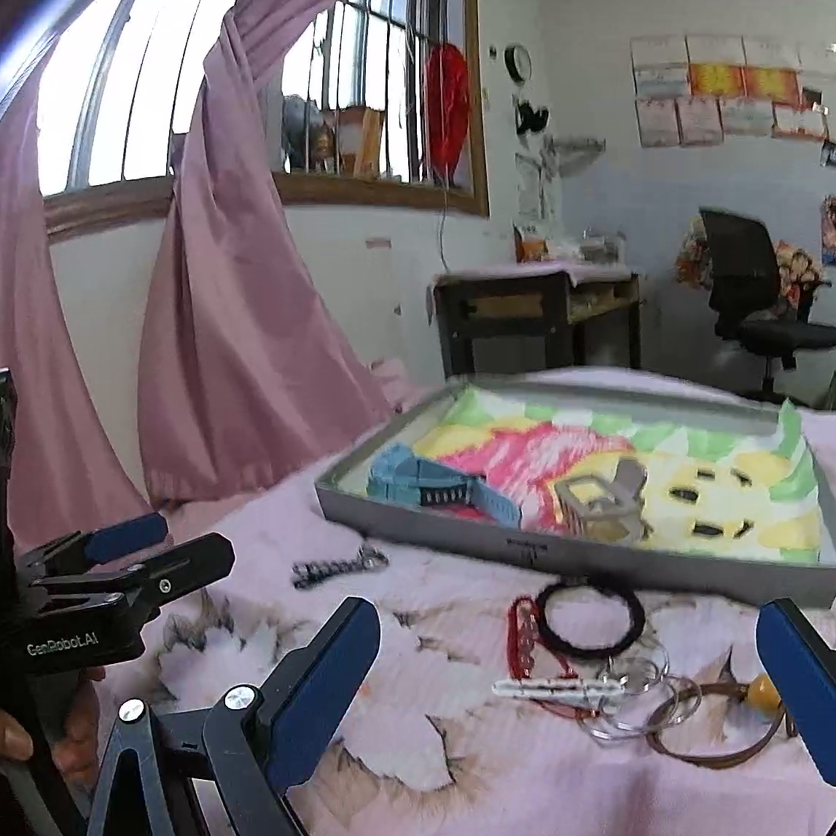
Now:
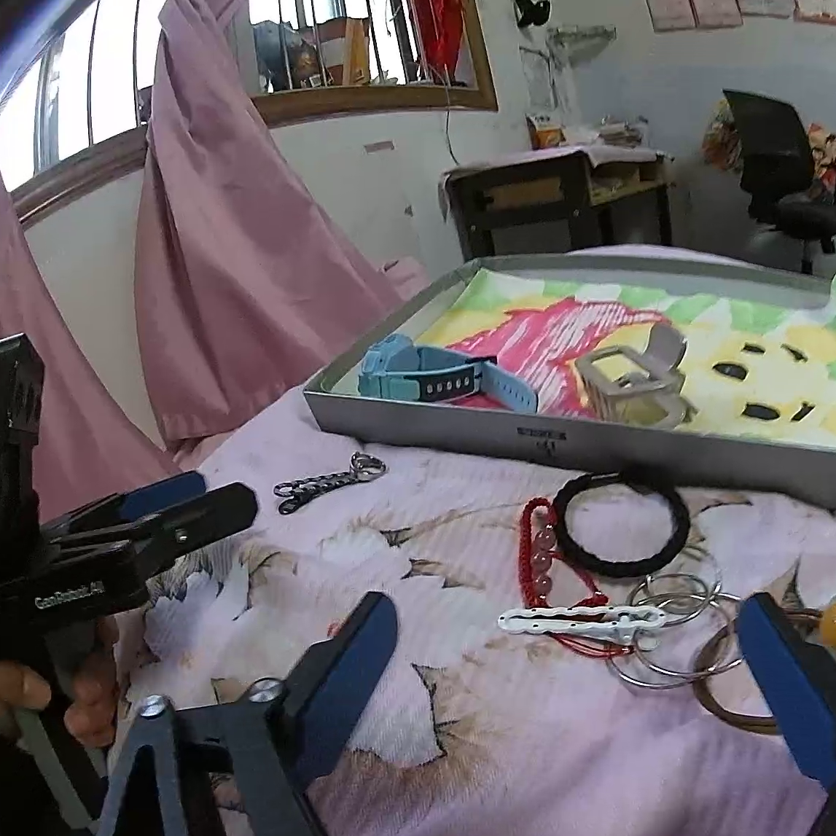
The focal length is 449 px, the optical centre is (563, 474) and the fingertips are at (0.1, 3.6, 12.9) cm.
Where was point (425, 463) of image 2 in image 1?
[426, 561]
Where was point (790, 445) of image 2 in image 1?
[730, 558]
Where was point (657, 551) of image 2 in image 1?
[618, 640]
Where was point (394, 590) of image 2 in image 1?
[408, 659]
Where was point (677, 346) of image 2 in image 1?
[639, 477]
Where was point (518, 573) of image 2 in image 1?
[507, 653]
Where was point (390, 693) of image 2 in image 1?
[409, 734]
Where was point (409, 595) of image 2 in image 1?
[421, 665]
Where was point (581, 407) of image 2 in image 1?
[557, 523]
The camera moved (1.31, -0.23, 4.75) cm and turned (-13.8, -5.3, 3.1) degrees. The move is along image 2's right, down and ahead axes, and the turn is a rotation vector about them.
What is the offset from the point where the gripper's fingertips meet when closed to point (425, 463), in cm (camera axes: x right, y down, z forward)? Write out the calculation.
In image 1: (426, 561)
Lens distortion: small
Corrected for the turn = (426, 561) rotated by (13.8, 5.3, -3.1) degrees = (474, 457)
Parallax in x = 474 - 425 = 49 px
Pixels from centre = 474 - 563 = -89 px
Depth = (focal length · move right - pixels from centre · move ahead) / parallax = (449 · 1.31 - (-89) · 4.75) / 49 = (588.19 - (-422.75)) / 49 = 1010.94 / 49 = 20.6 cm
Right of the camera ≈ -6.6 cm
Down from the camera ≈ -0.5 cm
From the fingertips = (right, down, depth) - fingertips = (-6.6, -0.5, 20.6) - (0.1, 3.6, 12.9) = (-6.7, -4.1, 7.7) cm
Between the fingers? no
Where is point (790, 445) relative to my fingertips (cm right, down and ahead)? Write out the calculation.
In image 1: (730, 558)
Lens distortion: too large to triangulate
Depth by eye ≈ 16.5 cm
Right of the camera ≈ 9.2 cm
Down from the camera ≈ -1.1 cm
From the fingertips = (right, down, depth) - fingertips = (9.2, -1.1, 16.5) - (0.1, 3.6, 12.9) = (9.1, -4.7, 3.6) cm
Between the fingers? no
